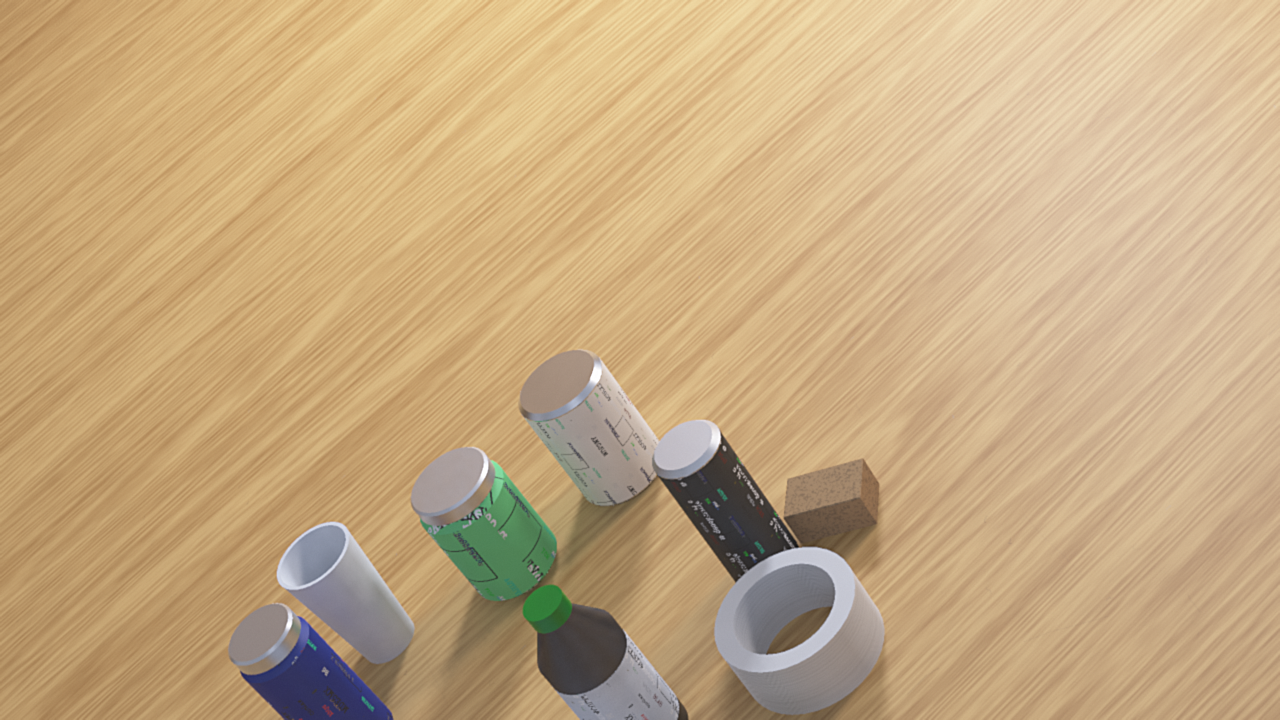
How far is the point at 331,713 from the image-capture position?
150.9cm

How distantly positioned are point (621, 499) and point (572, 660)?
28.3cm

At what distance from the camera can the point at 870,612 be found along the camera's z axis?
1371 mm

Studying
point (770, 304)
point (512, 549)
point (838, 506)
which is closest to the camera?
point (838, 506)

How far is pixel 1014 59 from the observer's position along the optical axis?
1.78 metres

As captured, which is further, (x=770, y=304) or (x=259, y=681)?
(x=770, y=304)

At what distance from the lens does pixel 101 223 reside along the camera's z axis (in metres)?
2.48

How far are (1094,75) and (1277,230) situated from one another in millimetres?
288

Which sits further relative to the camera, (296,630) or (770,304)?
(770,304)

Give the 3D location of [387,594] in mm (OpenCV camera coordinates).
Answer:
(-197, 183, 1607)

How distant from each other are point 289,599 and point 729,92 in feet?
2.10

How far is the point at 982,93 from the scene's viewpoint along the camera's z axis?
1767mm

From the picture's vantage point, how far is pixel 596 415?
1.56m

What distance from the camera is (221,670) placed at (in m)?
1.72

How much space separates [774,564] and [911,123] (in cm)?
53.2

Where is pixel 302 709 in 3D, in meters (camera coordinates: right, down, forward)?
(-0.246, 0.255, 1.499)

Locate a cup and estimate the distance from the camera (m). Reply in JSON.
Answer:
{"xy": [345, 592], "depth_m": 1.569}

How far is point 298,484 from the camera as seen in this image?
1.87m
